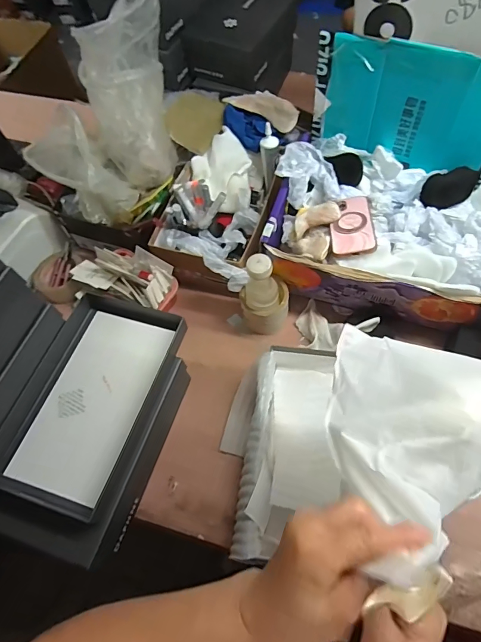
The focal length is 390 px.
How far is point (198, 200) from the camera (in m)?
0.746
